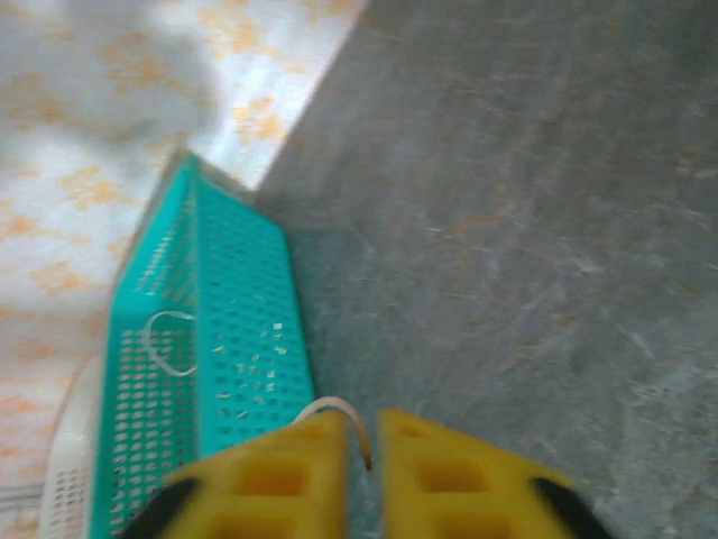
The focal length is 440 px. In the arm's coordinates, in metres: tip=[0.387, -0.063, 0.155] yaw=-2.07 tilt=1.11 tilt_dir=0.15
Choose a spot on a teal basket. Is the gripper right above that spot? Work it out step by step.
Teal basket: pixel (205, 275)
Where the gripper would land: (631, 426)
Error right in the picture ≈ -0.220 m
Error up in the picture ≈ 0.100 m
Picture right, in the arm's axes = (cos(yaw), sin(yaw)) = (cos(-2.07), sin(-2.07)) = (-0.479, -0.878)
Picture up, in the arm's axes = (-sin(yaw), cos(yaw)) = (0.878, -0.479)
Move = error right * picture right + error up * picture up = -0.220 * (-0.479, -0.878) + 0.100 * (0.878, -0.479) = (0.193, 0.145) m
Goal = tip + move = (0.387, -0.063) + (0.193, 0.145) = (0.580, 0.082) m
Length of the move = sqrt(0.193^2 + 0.145^2) = 0.241 m
Lined up (within 0.02 m)? 0.241 >= 0.02, so no
